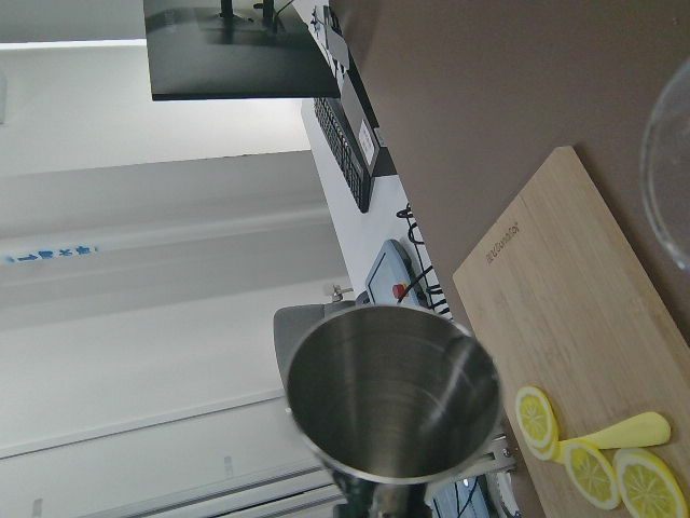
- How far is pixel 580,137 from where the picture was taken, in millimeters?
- 410 millimeters
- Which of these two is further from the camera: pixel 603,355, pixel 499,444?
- pixel 499,444
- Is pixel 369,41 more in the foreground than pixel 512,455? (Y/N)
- N
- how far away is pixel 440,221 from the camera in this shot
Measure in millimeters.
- 660 millimeters
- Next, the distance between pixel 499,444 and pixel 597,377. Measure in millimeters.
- 199 millimeters
